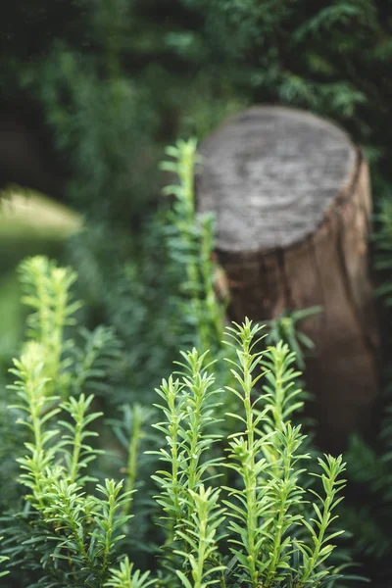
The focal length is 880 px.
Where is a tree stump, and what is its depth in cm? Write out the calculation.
Location: (299, 248)
Opposite edges: (255, 110), (361, 430)
Apparent span = √((361 − 255)² + (430 − 110)²) = 337 px
Real span ≈ 46.0 cm
Depth = focal length × real span ÷ apparent span = 880 × 46.0 ÷ 337 = 120.1 cm
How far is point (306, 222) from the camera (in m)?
1.142
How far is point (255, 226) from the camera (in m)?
1.161
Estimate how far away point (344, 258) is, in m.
1.174
